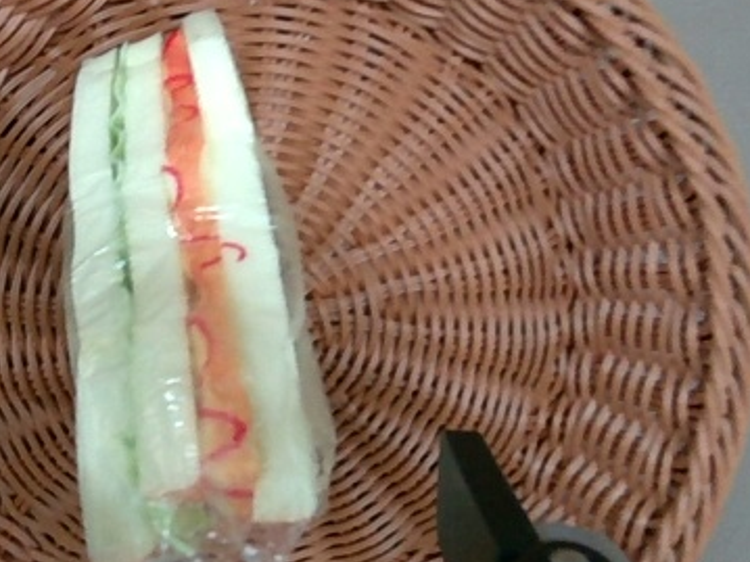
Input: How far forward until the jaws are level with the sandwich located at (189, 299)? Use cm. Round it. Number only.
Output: 2
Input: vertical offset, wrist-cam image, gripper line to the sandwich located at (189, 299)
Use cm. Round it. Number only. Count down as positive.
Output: -2
